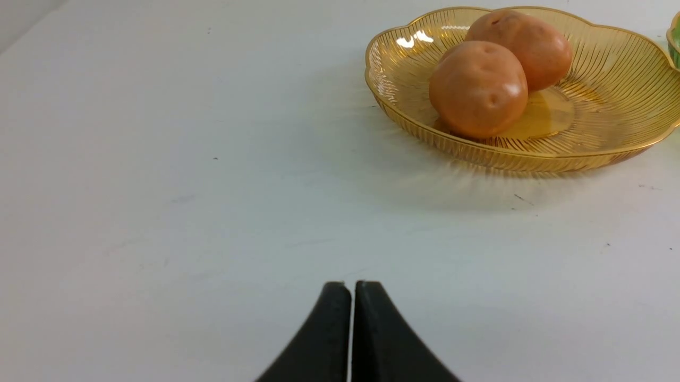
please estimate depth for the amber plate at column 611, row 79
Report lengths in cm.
approximately 40.4 cm
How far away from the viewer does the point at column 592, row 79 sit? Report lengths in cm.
approximately 41.5 cm
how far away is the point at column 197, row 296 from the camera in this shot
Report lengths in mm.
approximately 279 mm
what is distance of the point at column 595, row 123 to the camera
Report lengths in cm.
approximately 38.1 cm
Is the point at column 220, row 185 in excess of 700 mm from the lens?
no
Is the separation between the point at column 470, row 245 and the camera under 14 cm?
no
